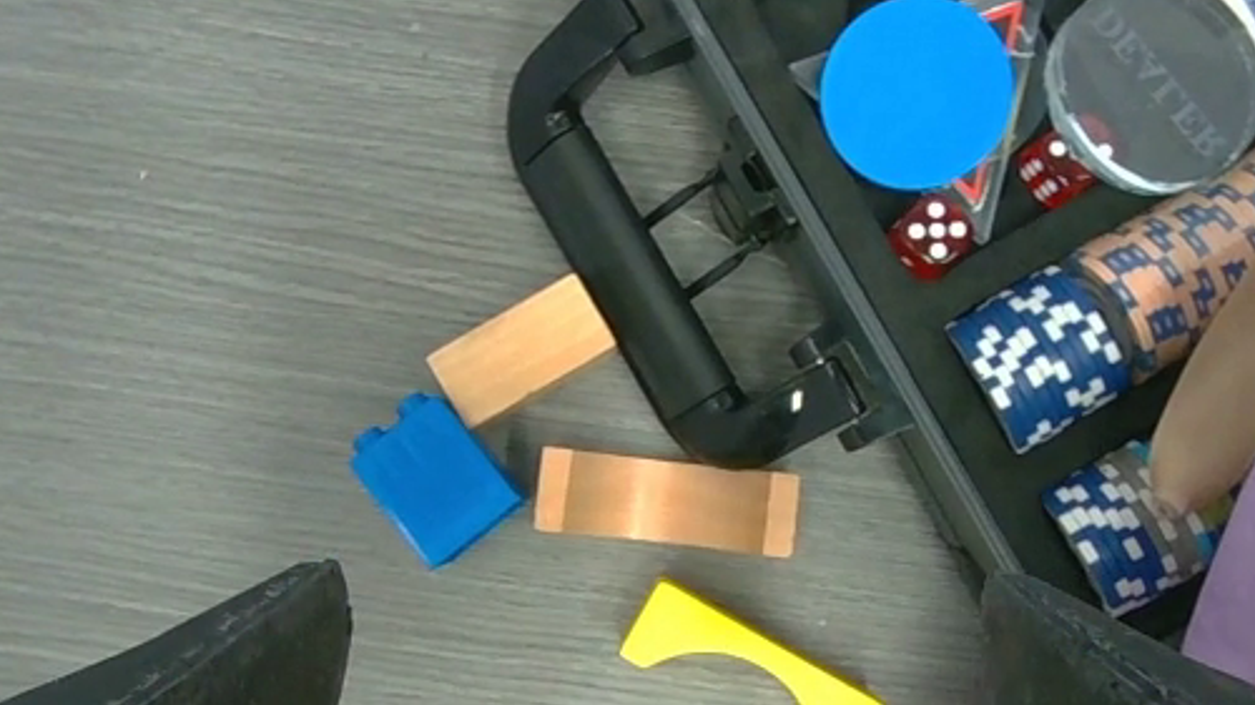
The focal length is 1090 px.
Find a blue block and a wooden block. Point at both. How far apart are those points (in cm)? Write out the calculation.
Blue block: at (432, 477), depth ≈ 30.4 cm
Wooden block: at (528, 347), depth ≈ 31.4 cm
Gap across the image ≈ 4.5 cm
Depth gap = 31.4 - 30.4 = 1.0 cm
Distance = sqrt(gap across the image^2 + depth gap^2) = sqrt(4.5^2 + 1.0^2) = 4.6 cm
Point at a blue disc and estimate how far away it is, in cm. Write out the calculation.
Pixel: (919, 66)
Opposite edges: (822, 92), (1012, 92)
Size in the image = 1012 - 822 = 190 px
True size ≈ 4.9 cm
Distance from the camera = focal length * true size / size in the image = 1090 * 4.9 / 190 = 28.1 cm
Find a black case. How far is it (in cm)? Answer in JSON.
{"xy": [721, 13], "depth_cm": 29.0}
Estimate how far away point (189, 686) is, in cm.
10.2
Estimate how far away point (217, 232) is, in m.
0.336
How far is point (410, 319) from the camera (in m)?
0.337
